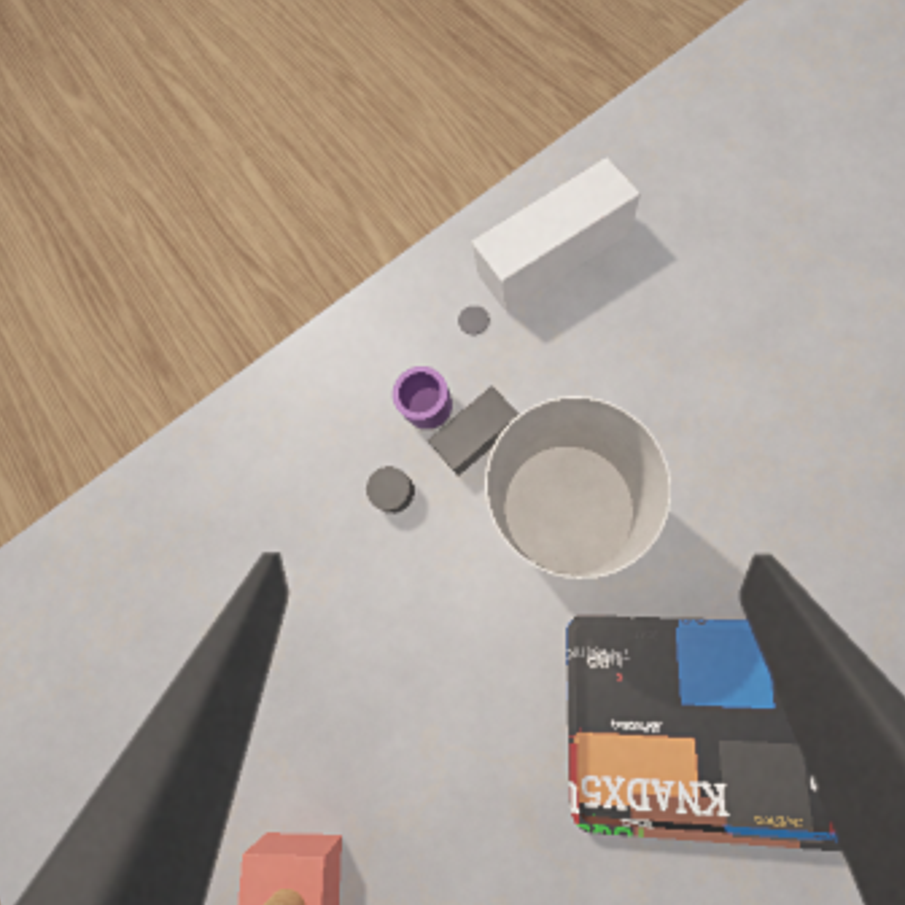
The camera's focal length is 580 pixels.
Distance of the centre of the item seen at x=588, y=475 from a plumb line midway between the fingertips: 5.5 centimeters
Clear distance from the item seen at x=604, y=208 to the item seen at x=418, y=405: 7.5 centimeters
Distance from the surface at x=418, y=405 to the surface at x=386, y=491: 7.1 centimeters
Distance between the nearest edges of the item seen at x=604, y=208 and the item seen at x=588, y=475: 11.1 centimeters
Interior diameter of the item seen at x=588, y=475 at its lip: 9.3 centimeters
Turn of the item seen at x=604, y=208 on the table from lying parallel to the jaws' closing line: 33°
